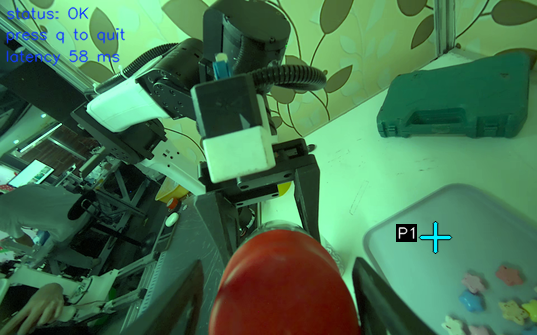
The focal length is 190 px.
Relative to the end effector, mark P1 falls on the right.
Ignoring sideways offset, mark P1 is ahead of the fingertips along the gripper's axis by 17.4 centimeters.
